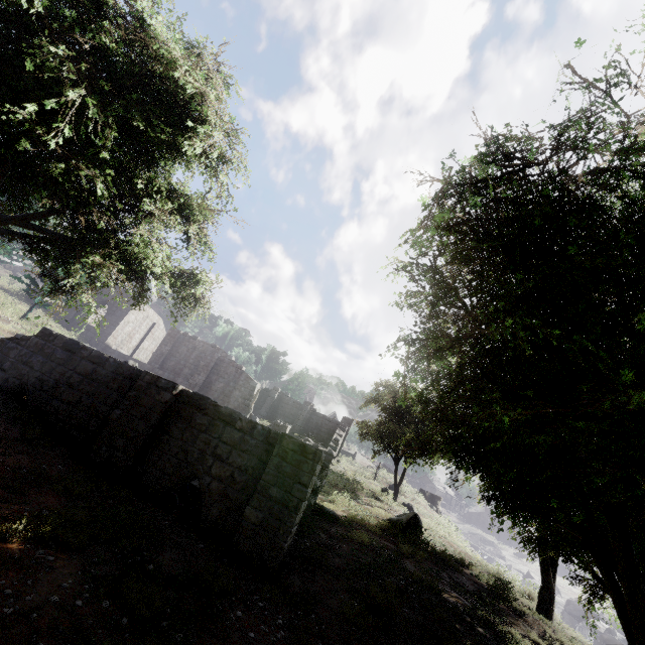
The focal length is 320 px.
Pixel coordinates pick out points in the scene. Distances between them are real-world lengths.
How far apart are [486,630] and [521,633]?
10.0 ft

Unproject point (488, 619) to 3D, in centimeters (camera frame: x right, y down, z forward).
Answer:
(465, 832, 904)

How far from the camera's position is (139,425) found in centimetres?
962

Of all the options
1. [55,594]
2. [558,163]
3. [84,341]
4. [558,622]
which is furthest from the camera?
[84,341]

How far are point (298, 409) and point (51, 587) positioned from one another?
34850mm

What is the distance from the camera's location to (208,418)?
32.7 ft

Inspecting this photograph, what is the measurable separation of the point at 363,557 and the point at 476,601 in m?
4.10

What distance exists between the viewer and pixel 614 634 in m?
33.3

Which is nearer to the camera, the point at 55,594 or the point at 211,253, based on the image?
the point at 55,594

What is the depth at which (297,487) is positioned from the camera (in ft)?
28.5

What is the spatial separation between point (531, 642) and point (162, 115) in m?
17.1

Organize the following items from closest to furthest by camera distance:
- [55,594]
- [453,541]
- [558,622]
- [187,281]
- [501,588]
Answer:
[55,594], [187,281], [501,588], [558,622], [453,541]

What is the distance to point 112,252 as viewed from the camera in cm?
836

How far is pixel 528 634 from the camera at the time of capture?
394 inches

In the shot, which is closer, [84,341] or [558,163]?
[558,163]

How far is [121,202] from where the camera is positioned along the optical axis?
817cm

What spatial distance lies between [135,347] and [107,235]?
33794 mm

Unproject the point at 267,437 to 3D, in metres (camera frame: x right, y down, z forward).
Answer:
(-1.64, 3.44, 9.62)

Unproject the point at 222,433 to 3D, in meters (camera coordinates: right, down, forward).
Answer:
(-3.03, 3.36, 9.74)

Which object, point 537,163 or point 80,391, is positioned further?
point 80,391

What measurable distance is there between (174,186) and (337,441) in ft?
90.0

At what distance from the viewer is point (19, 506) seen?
6.07m

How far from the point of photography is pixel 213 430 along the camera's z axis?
32.1 feet
